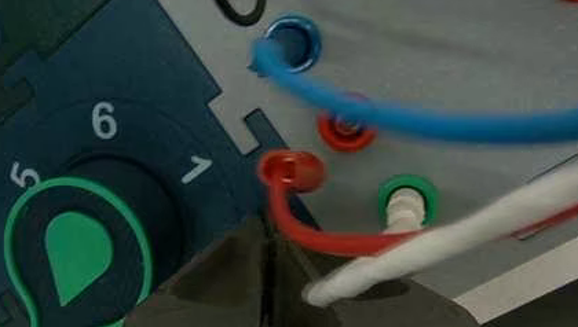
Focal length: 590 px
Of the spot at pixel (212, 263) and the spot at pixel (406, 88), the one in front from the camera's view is the spot at pixel (212, 263).
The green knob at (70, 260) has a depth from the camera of 0.149 metres.
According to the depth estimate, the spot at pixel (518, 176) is 0.142 metres from the camera.
